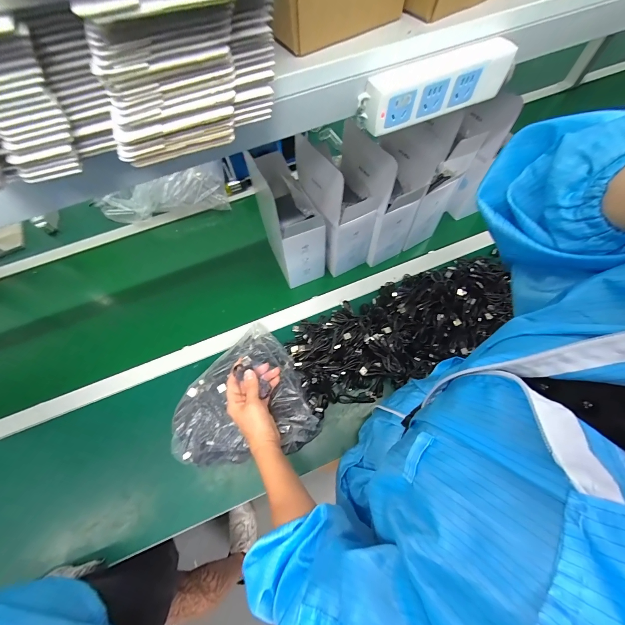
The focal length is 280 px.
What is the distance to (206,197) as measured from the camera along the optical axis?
2.608 feet

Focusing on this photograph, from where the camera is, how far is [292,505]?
0.338 metres

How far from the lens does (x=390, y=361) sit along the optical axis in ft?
1.811

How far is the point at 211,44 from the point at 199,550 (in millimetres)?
1319

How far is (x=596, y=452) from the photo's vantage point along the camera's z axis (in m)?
0.131

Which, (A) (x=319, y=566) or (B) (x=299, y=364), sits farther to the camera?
(B) (x=299, y=364)

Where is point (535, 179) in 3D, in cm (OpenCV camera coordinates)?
(19.4, -11.5, 24.3)

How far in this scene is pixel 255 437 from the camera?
0.399 metres

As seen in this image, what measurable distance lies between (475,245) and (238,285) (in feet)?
2.083

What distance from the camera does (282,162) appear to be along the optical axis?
1.874 ft

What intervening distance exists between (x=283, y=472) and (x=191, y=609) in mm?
607

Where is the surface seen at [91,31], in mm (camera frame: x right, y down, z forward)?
(-134, -170, 166)

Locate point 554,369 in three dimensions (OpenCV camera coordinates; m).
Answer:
(0.160, 0.038, 0.186)

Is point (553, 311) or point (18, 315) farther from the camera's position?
point (18, 315)

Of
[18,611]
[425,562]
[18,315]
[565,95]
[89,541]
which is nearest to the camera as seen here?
[425,562]

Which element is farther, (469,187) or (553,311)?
(469,187)

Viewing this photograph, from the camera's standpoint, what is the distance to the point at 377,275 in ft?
2.326

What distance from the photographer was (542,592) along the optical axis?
0.409 ft

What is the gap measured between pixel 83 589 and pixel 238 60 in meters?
0.715

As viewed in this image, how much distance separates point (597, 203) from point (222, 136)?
0.934 ft

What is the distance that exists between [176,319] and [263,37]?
0.630 meters

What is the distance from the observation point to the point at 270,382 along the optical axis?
47.3cm

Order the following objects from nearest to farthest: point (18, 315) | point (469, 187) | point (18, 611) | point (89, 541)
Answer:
point (18, 611), point (89, 541), point (469, 187), point (18, 315)
